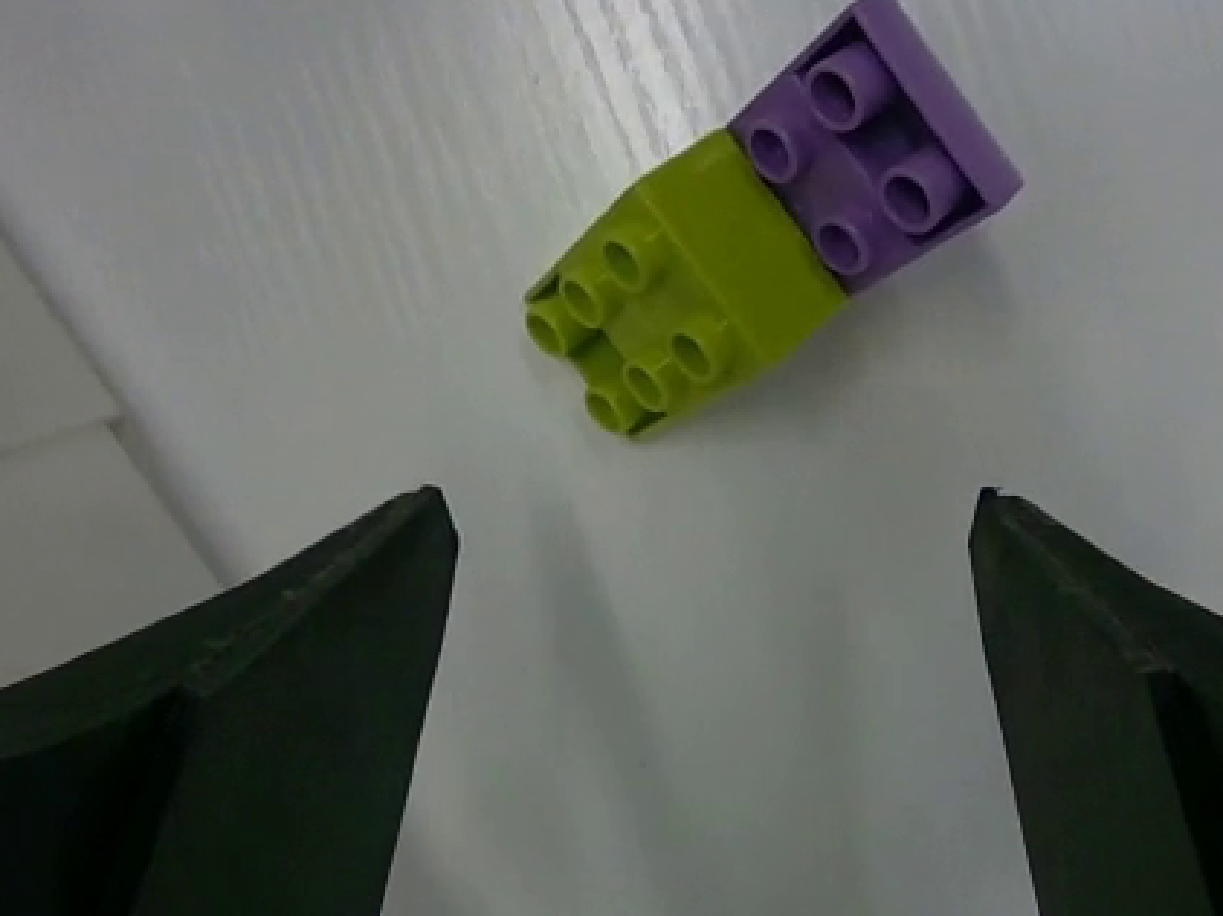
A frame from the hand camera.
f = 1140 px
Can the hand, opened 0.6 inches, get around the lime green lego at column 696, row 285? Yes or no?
no
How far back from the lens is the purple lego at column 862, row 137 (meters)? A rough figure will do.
0.15 meters
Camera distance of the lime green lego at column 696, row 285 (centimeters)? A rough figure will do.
16 centimeters
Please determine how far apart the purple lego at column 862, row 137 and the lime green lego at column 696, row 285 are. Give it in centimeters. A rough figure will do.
3 centimeters
